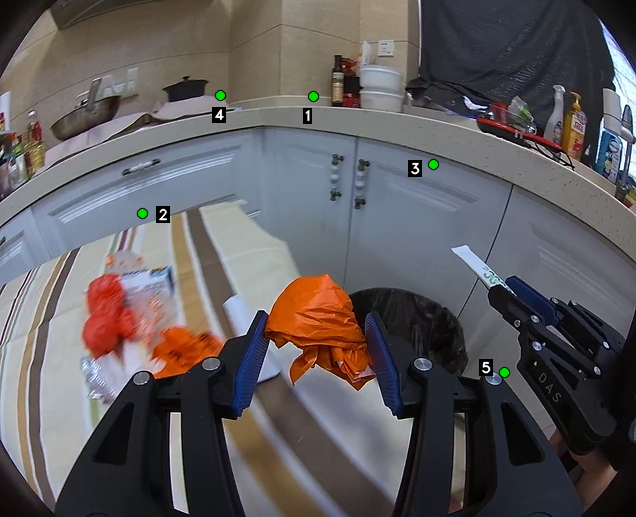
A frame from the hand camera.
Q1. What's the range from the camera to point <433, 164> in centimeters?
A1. Somewhere near 39.2 cm.

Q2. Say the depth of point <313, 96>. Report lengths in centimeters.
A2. Depth: 85.7 cm.

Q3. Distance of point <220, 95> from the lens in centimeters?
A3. 100.6 cm.

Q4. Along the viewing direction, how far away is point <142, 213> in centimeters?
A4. I'd estimate 57.4 cm.

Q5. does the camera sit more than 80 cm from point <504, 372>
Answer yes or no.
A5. No

